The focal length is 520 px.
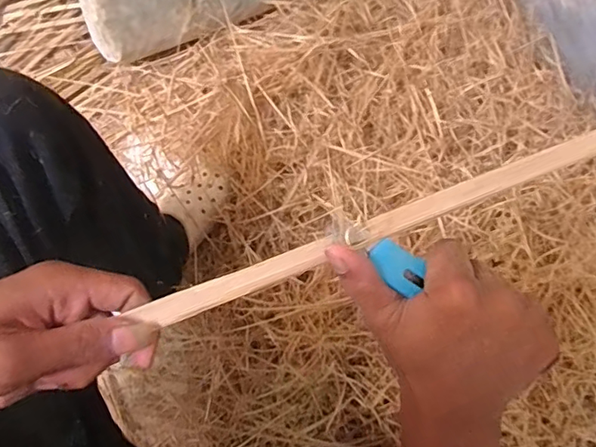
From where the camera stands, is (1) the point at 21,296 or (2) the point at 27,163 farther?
(2) the point at 27,163

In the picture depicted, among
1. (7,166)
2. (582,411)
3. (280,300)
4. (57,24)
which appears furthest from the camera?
(57,24)

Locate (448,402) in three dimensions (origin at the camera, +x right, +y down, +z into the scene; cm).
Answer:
(8.3, 10.0, 29.0)

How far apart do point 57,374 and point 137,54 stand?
775 millimetres

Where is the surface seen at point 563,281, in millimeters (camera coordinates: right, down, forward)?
(298, 66, 595)

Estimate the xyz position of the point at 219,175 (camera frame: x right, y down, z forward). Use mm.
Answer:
(-129, -77, 851)

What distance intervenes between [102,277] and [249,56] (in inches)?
27.84

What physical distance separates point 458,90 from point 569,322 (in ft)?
1.268

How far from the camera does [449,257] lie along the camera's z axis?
28.9 centimetres

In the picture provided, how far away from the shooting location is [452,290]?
27.3 centimetres

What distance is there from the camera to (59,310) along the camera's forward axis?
0.266 meters

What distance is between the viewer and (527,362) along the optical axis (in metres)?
0.289

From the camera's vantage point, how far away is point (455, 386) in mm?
287

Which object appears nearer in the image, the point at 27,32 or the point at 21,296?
the point at 21,296

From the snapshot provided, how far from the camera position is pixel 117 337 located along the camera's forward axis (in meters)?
0.265

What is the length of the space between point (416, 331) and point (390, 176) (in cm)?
54.5

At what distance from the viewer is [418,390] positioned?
299 mm

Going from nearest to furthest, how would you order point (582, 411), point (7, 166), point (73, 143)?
1. point (7, 166)
2. point (73, 143)
3. point (582, 411)

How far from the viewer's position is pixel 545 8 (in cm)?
83.8

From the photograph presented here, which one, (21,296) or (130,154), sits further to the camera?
(130,154)

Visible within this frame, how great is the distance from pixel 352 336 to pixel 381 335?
0.449 metres

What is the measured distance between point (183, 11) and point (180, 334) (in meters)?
0.535

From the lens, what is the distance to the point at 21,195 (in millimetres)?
453
